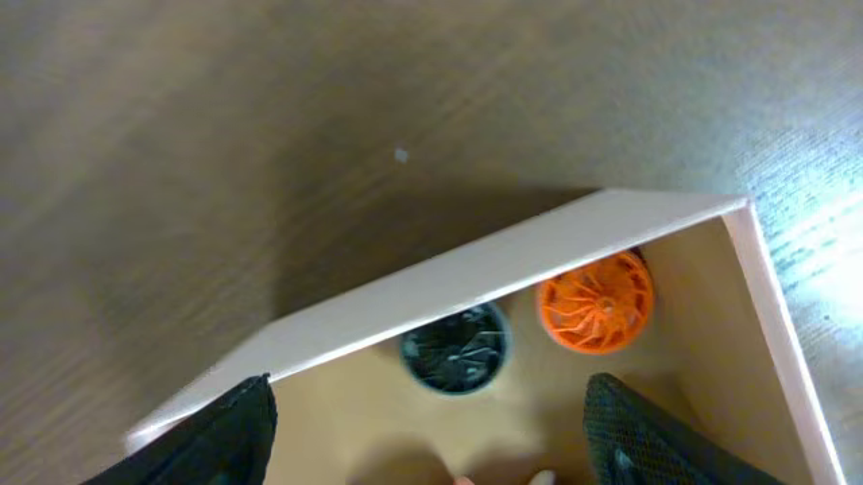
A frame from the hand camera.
If this photo were flipped left-to-right, would the black toy near <456, 345> be to the left or right of the orange toy near <598, 302>?
right

Which border of the frame, right or left, lies nearest the orange toy near <598, 302>?
right

